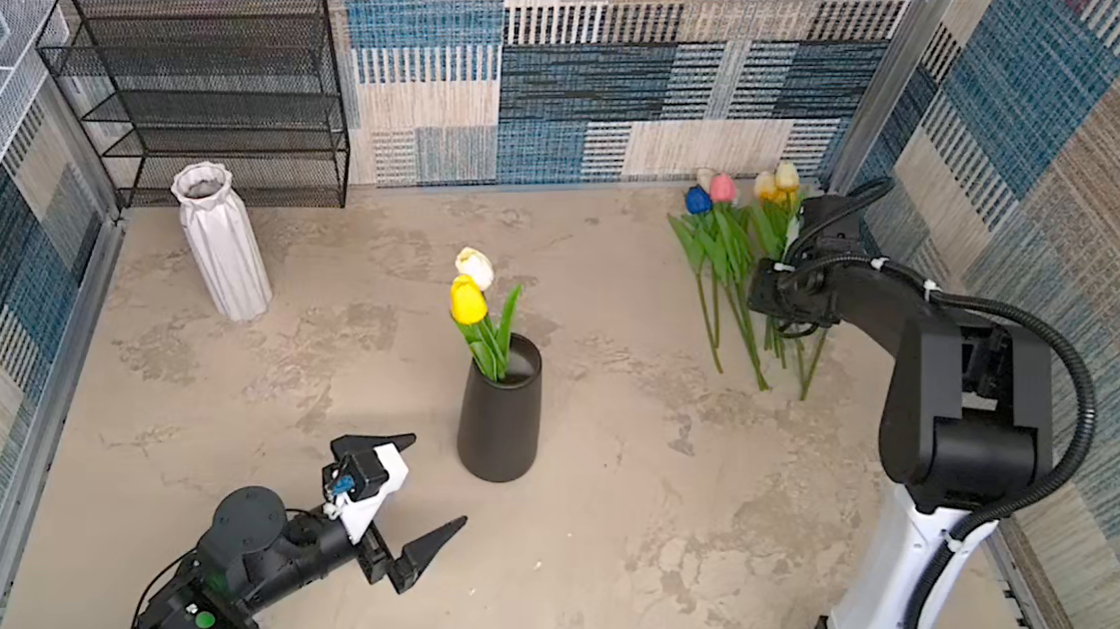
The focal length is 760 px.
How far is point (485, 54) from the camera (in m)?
1.098
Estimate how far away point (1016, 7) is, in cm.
88.8
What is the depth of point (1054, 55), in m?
0.834
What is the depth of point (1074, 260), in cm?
81.1
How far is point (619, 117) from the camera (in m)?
1.192
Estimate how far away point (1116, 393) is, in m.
0.764
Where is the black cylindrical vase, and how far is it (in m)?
(497, 429), 0.913 m
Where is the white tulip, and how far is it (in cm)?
(497, 343), 78.2 cm
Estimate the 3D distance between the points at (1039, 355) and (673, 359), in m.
0.507
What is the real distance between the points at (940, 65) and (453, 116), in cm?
67.9
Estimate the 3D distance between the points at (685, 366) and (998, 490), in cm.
49.2
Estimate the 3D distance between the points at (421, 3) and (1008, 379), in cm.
78.2
